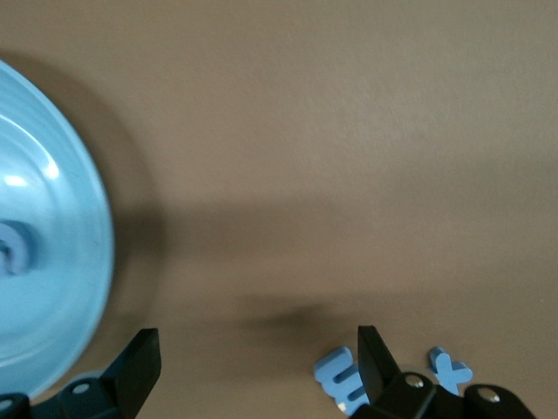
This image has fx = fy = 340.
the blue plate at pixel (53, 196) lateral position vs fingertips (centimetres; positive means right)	-11.3
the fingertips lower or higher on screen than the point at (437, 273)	lower
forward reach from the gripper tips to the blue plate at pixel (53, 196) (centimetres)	2.7
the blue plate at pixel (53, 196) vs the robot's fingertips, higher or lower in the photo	higher
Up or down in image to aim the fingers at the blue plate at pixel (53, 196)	up
